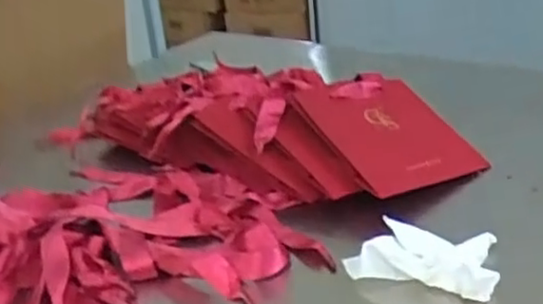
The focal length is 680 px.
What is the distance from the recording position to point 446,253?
0.477 meters

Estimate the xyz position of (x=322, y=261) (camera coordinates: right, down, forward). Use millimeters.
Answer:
(39, 83, 519)

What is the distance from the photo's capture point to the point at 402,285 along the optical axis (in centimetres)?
48.0

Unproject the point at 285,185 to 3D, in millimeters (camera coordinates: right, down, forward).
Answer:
(13, 29, 594)

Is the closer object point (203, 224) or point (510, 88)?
point (203, 224)

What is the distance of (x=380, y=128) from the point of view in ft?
2.071

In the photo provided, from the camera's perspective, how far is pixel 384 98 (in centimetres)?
65.8

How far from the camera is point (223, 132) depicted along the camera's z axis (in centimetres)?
62.1

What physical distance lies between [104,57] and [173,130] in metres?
0.436

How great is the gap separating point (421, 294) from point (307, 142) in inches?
7.15

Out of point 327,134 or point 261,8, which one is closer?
point 327,134

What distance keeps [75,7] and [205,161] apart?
0.442 m

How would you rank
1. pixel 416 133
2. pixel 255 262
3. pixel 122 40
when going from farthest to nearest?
pixel 122 40 → pixel 416 133 → pixel 255 262

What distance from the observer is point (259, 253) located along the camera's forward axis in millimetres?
497

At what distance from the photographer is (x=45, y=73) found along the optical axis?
1021mm

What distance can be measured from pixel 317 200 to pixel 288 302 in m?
0.097

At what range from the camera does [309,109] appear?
0.626 metres

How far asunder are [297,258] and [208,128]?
0.163 meters

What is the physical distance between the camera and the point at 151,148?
684mm

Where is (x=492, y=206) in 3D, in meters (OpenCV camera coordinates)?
(0.194, 0.048, 0.594)

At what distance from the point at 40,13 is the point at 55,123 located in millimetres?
181

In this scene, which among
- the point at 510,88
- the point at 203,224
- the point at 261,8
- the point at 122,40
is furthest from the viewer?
the point at 261,8

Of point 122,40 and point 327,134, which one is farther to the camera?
point 122,40
